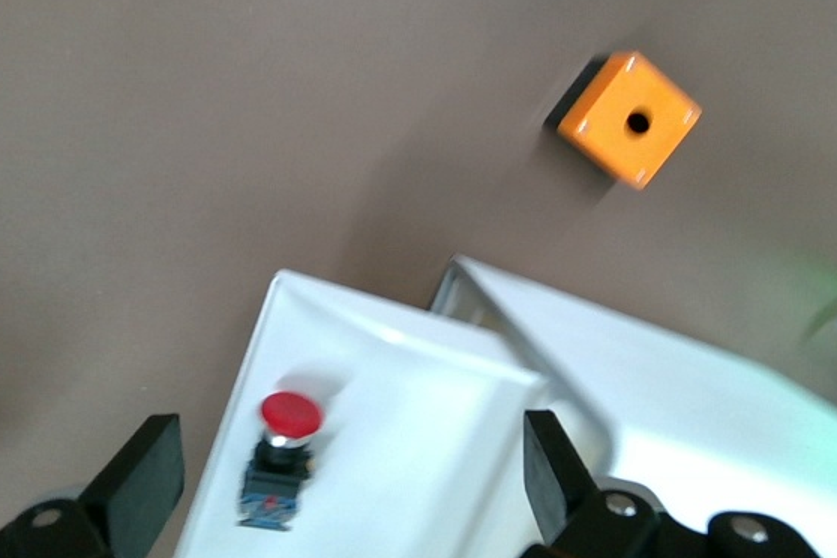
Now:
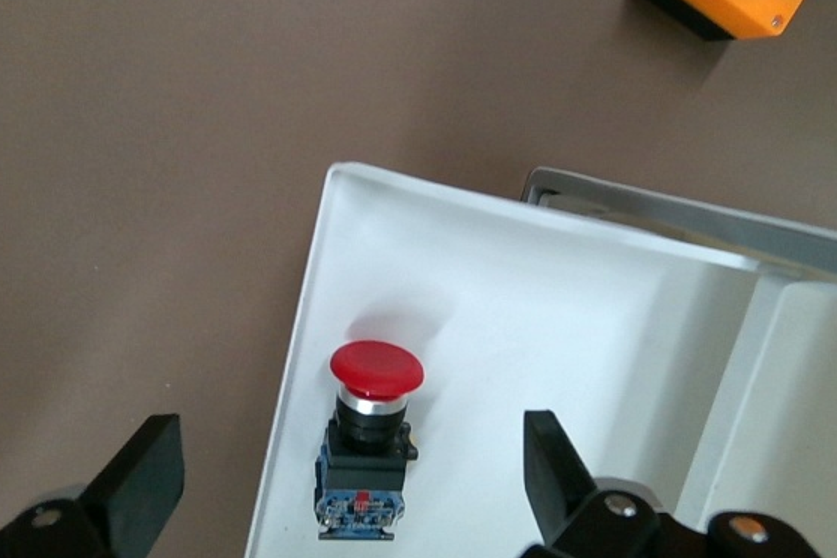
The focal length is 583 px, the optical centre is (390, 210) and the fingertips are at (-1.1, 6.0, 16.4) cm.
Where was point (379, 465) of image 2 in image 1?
[284, 480]
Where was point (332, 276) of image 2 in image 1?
[270, 345]
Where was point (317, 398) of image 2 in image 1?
[249, 427]
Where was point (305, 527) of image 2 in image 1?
[230, 515]
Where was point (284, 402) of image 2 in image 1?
[226, 426]
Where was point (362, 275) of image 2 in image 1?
[291, 347]
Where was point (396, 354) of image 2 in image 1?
[306, 406]
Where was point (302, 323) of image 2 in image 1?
[245, 375]
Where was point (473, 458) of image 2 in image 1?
[354, 481]
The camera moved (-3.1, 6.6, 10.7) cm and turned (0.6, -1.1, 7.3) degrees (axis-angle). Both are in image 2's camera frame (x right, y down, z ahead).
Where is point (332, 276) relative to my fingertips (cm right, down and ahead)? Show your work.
Same point in image 1: (270, 345)
Lens distortion: small
Without the rotation = (270, 345) rotated by (-0.6, 1.1, -7.3) degrees = (300, 364)
Shift in y = 364 − 276 = 88 px
Pixels from centre = 364 − 210 = 154 px
Depth = (focal length × move down − pixels from centre × move ahead) ÷ shift = (583 × 6.6 − 154 × 10.7) ÷ 88 = (3847.8 − 1647.8) ÷ 88 = 2200 ÷ 88 = 25.0 cm
Right of the camera = (x − centre x) × depth ÷ focal length = (332 − 390) × 25.0 ÷ 583 = -2.5 cm
Down from the camera = (y − centre y) × depth ÷ focal length = (276 − 210) × 25.0 ÷ 583 = 2.8 cm
Offset = (right, down, depth) − fingertips = (-2.5, 2.8, 25.0) − (-1.1, 6.0, 16.4) = (-1.4, -3.2, 8.6) cm
Would closing now pinch that exact spot? no
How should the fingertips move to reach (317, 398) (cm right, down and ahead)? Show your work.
Same point in image 1: (249, 427)
Lens distortion: small
Without the rotation = (249, 427) rotated by (-0.6, 1.1, -7.3) degrees = (289, 449)
Shift in y = 449 − 398 = 51 px
Pixels from centre = 449 − 210 = 239 px
Depth = (focal length × move down − pixels from centre × move ahead) ÷ shift = (583 × 6.6 − 239 × 10.7) ÷ 51 = (3847.8 − 2557.3) ÷ 51 = 1290.5 ÷ 51 = 25.3 cm
Right of the camera = (x − centre x) × depth ÷ focal length = (317 − 390) × 25.3 ÷ 583 = -3.2 cm
Down from the camera = (y − centre y) × depth ÷ focal length = (398 − 210) × 25.3 ÷ 583 = 8.2 cm
Offset = (right, down, depth) − fingertips = (-3.2, 8.2, 25.3) − (-1.1, 6.0, 16.4) = (-2.1, 2.2, 8.9) cm
Would closing now pinch that exact spot? no
